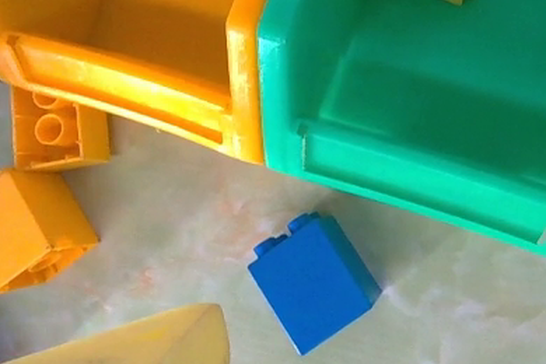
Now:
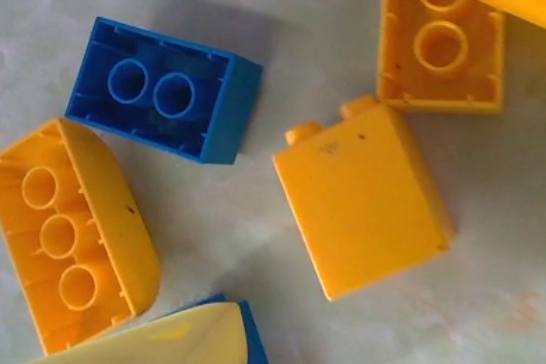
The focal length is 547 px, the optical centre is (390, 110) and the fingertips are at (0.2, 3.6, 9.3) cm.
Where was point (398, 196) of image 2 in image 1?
[21, 223]
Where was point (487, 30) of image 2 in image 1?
[73, 114]
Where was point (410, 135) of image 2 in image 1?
[43, 184]
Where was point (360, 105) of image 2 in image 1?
out of view
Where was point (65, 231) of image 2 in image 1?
out of view
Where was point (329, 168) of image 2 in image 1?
out of view
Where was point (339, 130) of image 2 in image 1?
out of view
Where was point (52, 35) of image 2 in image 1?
out of view
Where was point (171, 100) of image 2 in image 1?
out of view
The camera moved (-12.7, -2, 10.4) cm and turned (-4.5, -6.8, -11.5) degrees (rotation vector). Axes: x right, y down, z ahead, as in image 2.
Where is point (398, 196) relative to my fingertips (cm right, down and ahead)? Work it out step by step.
Same point in image 1: (21, 223)
Lens distortion: small
Corrected for the turn = (21, 223) rotated by (4.5, 6.8, 11.5) degrees = (101, 109)
Disparity in x = 101 − 398 = -297 px
Pixels from centre = 101 − 390 = -289 px
Depth = (focal length × move right − pixels from centre × move ahead) ÷ disparity = (547 × (-12.7) − (-289) × 10.4) ÷ (-297) = (-6946.9 − (-3005.6)) ÷ (-297) = -3941.3 ÷ (-297) = 13.3 cm
Right of the camera = (x − centre x) × depth ÷ focal length = (398 − 390) × 13.3 ÷ 547 = 0.2 cm
Down from the camera = (y − centre y) × depth ÷ focal length = (196 − 110) × 13.3 ÷ 547 = 2.1 cm
From the fingertips = (right, down, depth) − fingertips = (0.2, 2.1, 13.3) − (0.2, 3.6, 9.3) = (0.0, -1.5, 4.0) cm
Would the fingertips close on that exact spot? no
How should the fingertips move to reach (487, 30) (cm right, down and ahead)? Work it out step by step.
Same point in image 1: (73, 114)
Lens distortion: small
Corrected for the turn = (73, 114) rotated by (4.5, 6.8, 11.5) degrees = (162, 18)
Disparity in x = 162 − 487 = -325 px
Pixels from centre = 162 − 390 = -228 px
Depth = (focal length × move right − pixels from centre × move ahead) ÷ disparity = (547 × (-12.7) − (-228) × 10.4) ÷ (-325) = (-6946.9 − (-2371.2)) ÷ (-325) = -4575.7 ÷ (-325) = 14.1 cm
Right of the camera = (x − centre x) × depth ÷ focal length = (487 − 390) × 14.1 ÷ 547 = 2.5 cm
Down from the camera = (y − centre y) × depth ÷ focal length = (30 − 110) × 14.1 ÷ 547 = -2.1 cm
From the fingertips = (right, down, depth) − fingertips = (2.5, -2.1, 14.1) − (0.2, 3.6, 9.3) = (2.3, -5.7, 4.8) cm
Would the fingertips close on that exact spot? no
